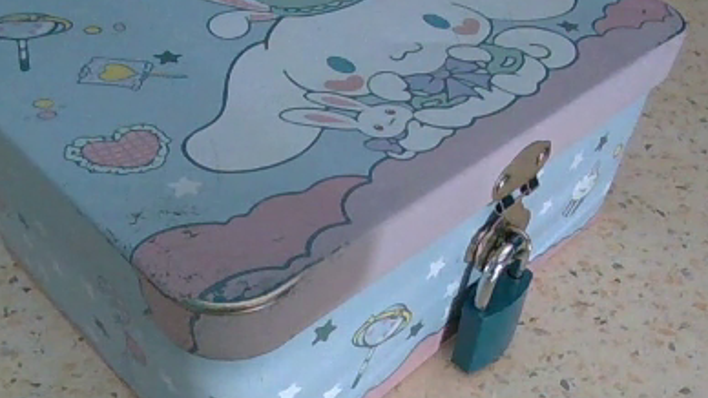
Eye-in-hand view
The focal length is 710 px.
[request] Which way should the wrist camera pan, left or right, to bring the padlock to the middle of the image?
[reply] Right
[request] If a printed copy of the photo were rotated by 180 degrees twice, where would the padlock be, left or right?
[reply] Right
